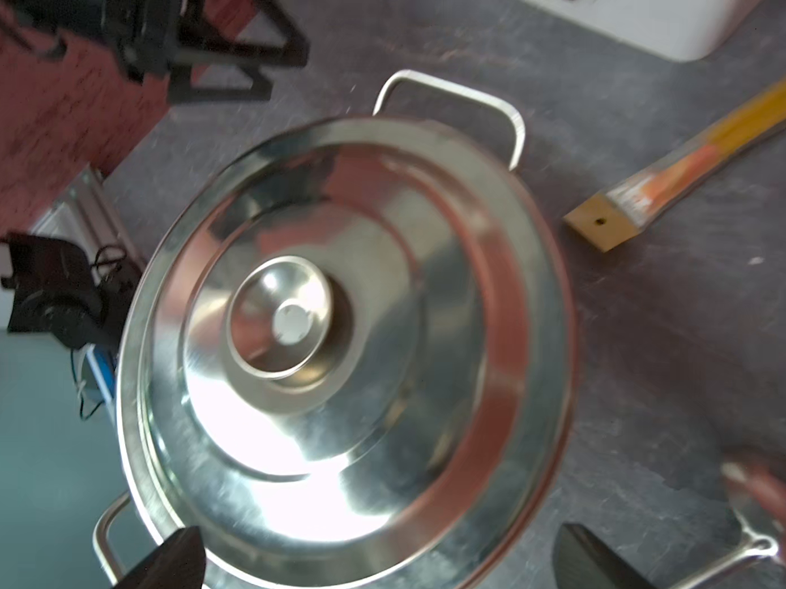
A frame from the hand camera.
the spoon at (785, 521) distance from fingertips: 30 cm
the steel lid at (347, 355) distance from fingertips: 10 cm
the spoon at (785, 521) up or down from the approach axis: down
